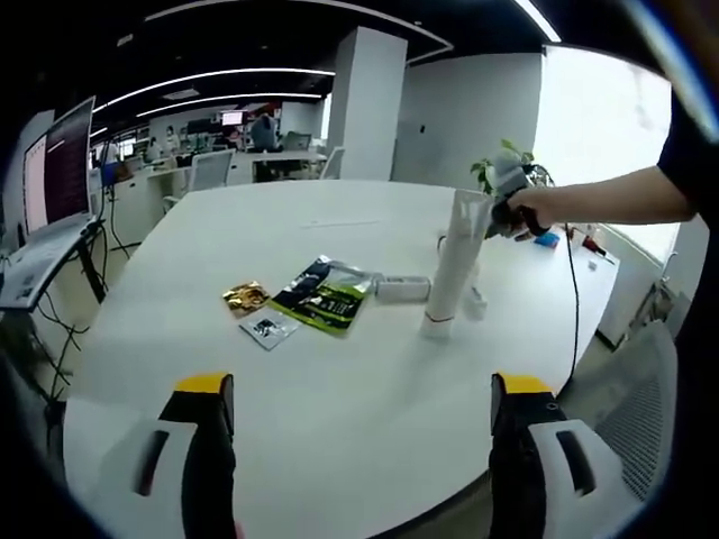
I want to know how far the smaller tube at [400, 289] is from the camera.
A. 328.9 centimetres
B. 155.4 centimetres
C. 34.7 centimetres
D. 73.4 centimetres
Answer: C
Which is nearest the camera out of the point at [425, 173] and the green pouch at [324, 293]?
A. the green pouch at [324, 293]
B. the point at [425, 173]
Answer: A
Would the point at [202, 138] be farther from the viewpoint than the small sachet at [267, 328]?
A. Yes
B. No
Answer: A
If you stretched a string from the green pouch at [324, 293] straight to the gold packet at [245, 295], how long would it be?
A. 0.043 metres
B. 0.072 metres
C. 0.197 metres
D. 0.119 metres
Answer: D
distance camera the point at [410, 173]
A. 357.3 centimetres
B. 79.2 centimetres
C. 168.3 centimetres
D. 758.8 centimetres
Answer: A
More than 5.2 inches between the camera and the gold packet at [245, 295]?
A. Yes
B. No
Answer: A
